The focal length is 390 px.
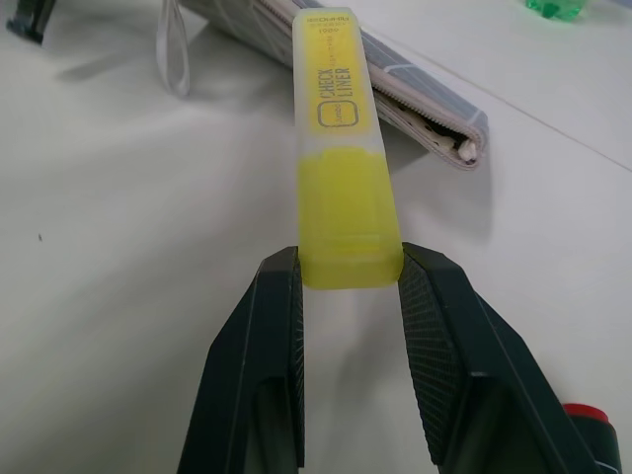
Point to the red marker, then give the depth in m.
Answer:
[592,419], 0.129 m

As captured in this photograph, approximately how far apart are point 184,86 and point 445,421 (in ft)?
0.654

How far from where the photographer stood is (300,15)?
141 mm

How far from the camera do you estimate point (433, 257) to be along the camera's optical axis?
0.082 m

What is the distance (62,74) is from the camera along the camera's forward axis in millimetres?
216

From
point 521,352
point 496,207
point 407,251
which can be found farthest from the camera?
point 496,207

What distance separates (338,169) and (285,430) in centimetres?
6.1

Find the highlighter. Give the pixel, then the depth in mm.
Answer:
(341, 147), 103 mm

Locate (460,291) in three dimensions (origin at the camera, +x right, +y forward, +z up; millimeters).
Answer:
(27, 69, -10)

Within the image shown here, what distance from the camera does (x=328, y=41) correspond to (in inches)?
5.22

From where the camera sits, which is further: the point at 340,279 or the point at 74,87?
the point at 74,87

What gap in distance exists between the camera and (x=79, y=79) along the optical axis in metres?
0.215

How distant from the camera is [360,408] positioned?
11.6 centimetres

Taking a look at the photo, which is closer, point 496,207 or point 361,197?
point 361,197

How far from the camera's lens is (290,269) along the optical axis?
0.258 feet

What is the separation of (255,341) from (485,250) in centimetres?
15.3

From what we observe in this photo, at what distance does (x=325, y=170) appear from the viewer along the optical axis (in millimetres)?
99

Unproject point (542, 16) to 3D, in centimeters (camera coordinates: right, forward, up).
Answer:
(26.9, 44.7, 25.7)

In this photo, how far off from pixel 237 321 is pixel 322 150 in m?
0.054
